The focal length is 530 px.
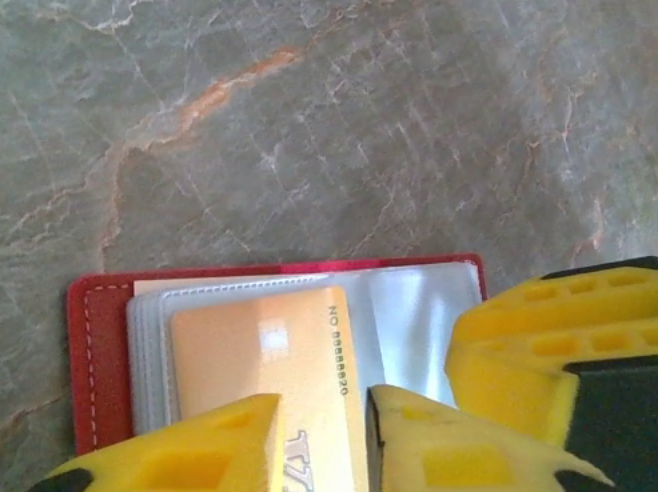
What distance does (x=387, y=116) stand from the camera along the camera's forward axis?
20.0cm

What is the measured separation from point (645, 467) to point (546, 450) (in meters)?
0.064

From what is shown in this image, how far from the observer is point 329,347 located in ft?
0.479

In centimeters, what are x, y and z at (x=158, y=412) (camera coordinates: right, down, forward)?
(-3.7, 3.6, 11.5)

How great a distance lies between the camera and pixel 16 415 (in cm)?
10.7

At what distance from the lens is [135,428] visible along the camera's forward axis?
11.7 cm

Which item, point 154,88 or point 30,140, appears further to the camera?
point 154,88

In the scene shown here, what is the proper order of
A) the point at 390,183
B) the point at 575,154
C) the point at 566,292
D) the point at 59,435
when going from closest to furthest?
the point at 59,435
the point at 566,292
the point at 390,183
the point at 575,154

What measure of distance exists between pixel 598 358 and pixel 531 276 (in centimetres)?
13.8

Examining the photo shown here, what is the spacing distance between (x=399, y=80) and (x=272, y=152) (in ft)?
0.250

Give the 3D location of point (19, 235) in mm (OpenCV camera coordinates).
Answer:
(-66, -2, 111)

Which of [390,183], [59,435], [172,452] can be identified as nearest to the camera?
[172,452]

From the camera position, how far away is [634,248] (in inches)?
13.92

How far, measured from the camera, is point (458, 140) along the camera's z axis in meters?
0.230

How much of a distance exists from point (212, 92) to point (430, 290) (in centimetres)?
10.1

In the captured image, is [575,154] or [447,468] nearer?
[447,468]

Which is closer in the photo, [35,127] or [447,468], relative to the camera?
[447,468]

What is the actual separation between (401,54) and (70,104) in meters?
0.136

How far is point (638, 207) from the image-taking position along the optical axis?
37.3 centimetres

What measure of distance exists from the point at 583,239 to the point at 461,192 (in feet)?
0.392

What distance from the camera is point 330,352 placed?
0.146m

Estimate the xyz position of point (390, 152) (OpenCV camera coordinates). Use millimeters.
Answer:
(23, -35, 198)

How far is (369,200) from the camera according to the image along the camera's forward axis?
0.186m
